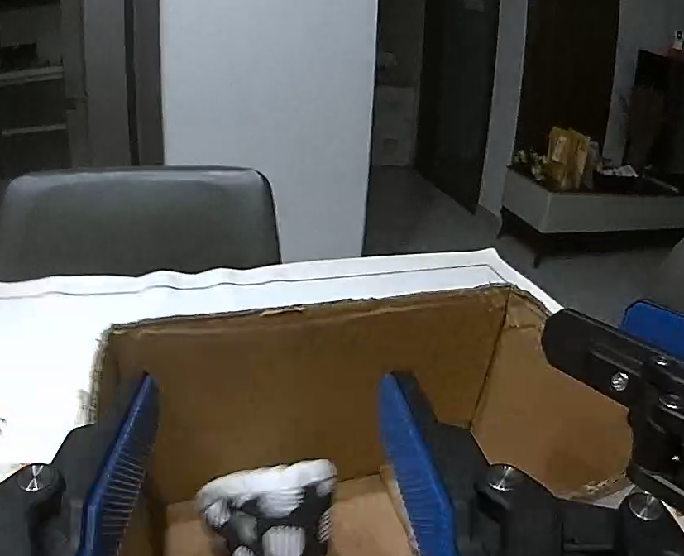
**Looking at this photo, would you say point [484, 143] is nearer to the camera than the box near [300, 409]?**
No

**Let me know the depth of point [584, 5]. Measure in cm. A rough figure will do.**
218

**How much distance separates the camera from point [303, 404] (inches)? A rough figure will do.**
11

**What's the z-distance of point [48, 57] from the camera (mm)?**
2808

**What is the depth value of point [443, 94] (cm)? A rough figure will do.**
319

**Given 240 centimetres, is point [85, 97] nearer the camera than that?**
Yes

